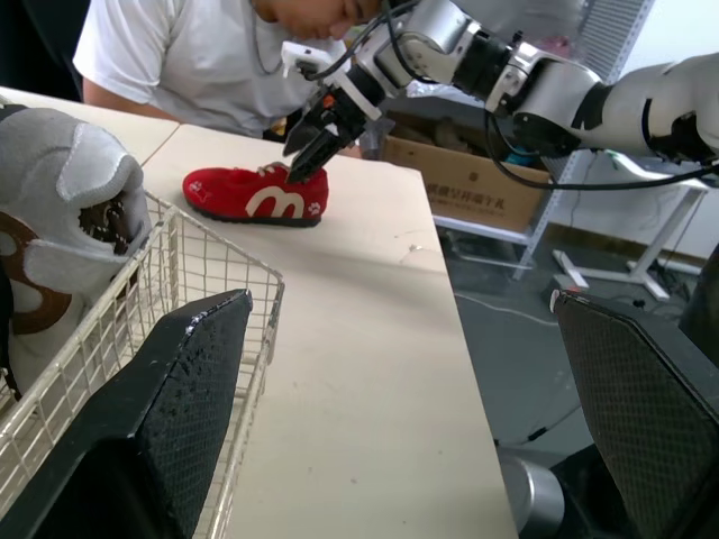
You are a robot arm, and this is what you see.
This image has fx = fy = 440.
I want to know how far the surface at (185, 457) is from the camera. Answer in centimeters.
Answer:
I'd say 6.5 centimeters.
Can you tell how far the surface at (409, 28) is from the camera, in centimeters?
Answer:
About 37.2 centimeters from the camera.
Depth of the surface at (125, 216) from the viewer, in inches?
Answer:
Roughly 7.7 inches from the viewpoint.
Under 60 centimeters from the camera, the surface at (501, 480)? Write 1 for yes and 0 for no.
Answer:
1
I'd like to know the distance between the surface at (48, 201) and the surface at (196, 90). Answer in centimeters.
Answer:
My estimate is 74.6 centimeters.
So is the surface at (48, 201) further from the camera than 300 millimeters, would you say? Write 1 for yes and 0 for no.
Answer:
0
